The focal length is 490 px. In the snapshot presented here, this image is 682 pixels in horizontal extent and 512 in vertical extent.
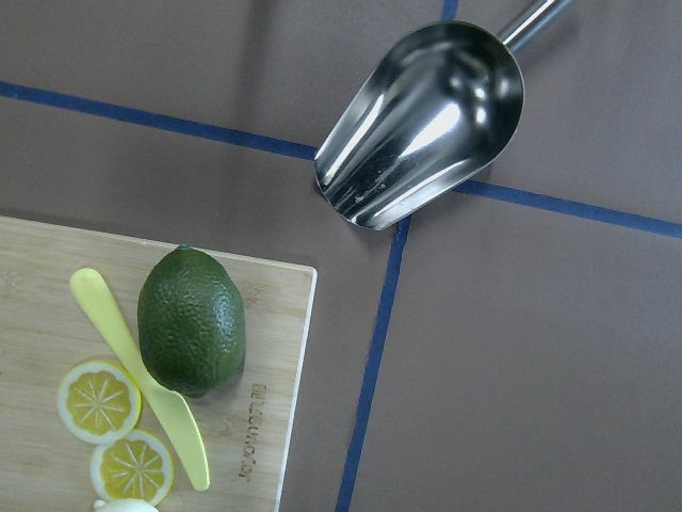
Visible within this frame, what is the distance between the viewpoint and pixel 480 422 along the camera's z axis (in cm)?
36.6

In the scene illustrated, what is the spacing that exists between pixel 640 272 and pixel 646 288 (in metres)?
0.013

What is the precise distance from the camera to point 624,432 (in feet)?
1.209

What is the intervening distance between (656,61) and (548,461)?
304 millimetres

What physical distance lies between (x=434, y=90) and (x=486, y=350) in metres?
0.189

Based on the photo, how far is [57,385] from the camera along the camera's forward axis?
1.125ft

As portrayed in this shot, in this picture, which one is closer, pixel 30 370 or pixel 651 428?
pixel 30 370

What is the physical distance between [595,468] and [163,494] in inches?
12.48

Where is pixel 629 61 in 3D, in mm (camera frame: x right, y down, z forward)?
(207, -140, 355)

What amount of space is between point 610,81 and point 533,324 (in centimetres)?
18.5

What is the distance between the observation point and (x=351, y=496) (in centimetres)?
36.6

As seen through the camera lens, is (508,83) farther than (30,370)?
No

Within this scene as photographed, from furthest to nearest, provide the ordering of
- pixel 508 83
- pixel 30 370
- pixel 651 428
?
pixel 651 428
pixel 30 370
pixel 508 83

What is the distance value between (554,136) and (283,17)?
21.2 cm

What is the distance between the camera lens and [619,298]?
1.193 ft

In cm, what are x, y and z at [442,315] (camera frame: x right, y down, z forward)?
(7.4, 4.5, 36.1)

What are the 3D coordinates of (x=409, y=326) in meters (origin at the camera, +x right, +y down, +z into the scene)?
(0.049, 0.053, 0.361)

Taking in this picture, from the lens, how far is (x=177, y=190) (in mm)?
352

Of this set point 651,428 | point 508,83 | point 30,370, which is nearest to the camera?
point 508,83

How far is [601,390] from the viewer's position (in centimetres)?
36.7

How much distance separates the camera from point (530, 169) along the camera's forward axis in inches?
14.07

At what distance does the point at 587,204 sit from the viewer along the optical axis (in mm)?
360
